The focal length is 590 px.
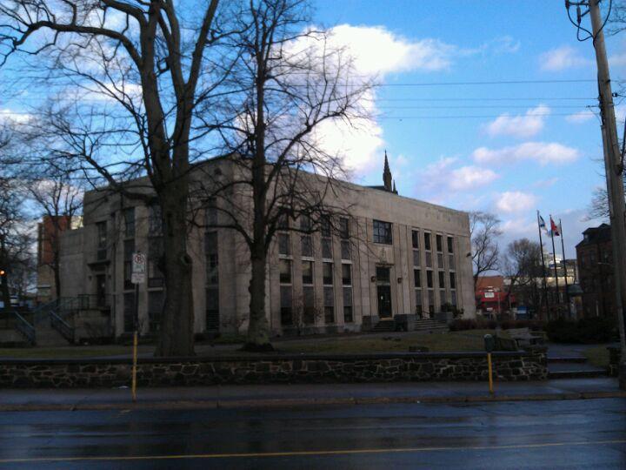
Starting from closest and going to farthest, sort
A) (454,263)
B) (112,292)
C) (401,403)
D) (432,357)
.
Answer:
1. (401,403)
2. (432,357)
3. (112,292)
4. (454,263)

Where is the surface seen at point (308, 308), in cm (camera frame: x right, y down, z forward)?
(-34, 520, 4206)

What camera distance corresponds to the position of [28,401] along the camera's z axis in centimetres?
1441

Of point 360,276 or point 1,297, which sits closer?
point 360,276

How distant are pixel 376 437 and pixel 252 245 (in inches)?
671

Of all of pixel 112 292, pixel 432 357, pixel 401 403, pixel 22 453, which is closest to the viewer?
pixel 22 453

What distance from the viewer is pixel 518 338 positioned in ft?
86.6

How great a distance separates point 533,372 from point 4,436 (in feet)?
47.1

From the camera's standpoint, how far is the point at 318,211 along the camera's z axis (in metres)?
23.6

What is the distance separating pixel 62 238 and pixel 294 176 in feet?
120

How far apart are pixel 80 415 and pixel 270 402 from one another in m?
4.26

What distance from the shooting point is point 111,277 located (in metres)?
47.1

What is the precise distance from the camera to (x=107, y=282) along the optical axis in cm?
4838

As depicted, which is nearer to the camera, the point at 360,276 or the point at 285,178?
the point at 285,178

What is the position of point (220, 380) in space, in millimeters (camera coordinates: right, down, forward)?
(-2678, 4212, 17203)

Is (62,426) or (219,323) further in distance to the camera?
(219,323)

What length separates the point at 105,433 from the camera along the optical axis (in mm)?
10211

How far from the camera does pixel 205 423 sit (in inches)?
447

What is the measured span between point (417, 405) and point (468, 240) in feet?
185

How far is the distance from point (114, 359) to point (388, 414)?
28.3ft

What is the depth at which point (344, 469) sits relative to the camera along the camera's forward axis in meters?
7.18

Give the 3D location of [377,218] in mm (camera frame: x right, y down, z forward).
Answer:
(5778, -1435, 53062)

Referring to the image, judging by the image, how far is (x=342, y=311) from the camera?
157 feet
